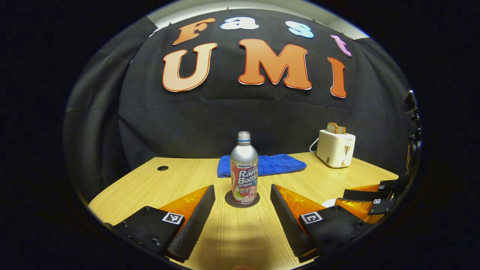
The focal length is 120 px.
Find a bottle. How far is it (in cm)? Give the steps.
Position in the image: (244, 156)
Edge pixels: (230, 167), (257, 167)
Size in the image = 257 - 230 = 27 px
Actual size ~ 5.7 cm
Distance = focal length * actual size / size in the image = 120 * 5.7 / 27 = 25.3 cm
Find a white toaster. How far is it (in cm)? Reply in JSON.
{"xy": [335, 144], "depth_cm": 39.8}
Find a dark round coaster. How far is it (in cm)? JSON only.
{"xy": [229, 197], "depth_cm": 27.9}
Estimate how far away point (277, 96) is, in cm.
50.0
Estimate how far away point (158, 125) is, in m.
0.509
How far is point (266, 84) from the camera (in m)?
0.478
